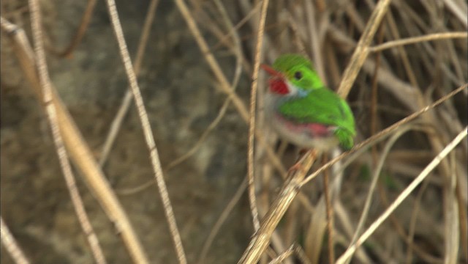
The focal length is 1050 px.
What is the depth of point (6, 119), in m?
0.888
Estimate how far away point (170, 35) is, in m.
0.993
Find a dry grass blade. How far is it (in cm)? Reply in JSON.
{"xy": [375, 180], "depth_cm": 81.5}
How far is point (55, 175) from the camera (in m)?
0.913
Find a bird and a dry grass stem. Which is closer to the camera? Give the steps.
Bird: pixel (306, 106), depth: about 77.9 cm
Dry grass stem: pixel (382, 134), depth: about 67.8 cm
Compare the depths: 67.8 < 77.9
Closer to the camera: dry grass stem
